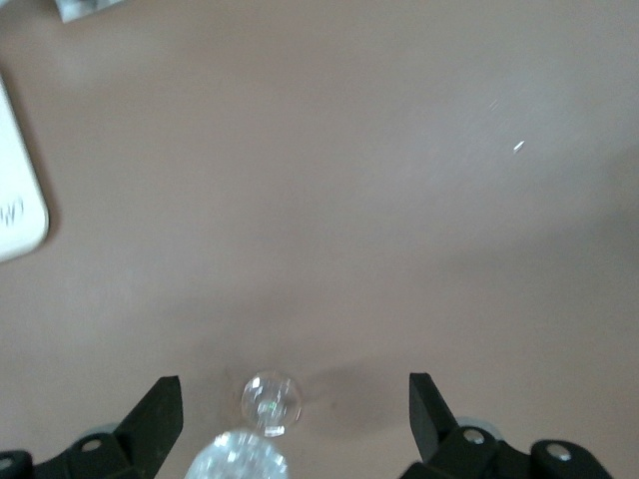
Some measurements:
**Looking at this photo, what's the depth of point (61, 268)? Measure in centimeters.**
about 43.6 cm

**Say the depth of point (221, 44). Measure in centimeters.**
about 41.4 cm

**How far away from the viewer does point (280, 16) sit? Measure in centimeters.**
about 40.9 cm

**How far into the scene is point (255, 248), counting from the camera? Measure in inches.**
about 16.6 in

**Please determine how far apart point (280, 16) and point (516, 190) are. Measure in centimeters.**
about 31.0 cm

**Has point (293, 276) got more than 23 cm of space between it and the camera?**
yep

